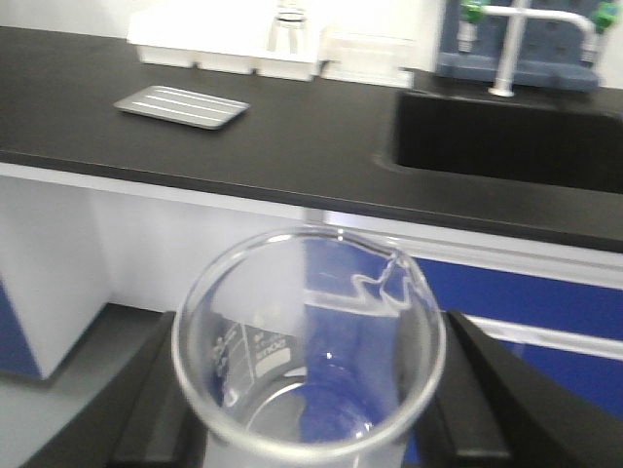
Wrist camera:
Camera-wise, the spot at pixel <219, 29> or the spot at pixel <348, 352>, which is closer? spot at pixel <348, 352>
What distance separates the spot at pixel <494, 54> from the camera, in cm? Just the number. 127.9
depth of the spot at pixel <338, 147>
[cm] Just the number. 90.4
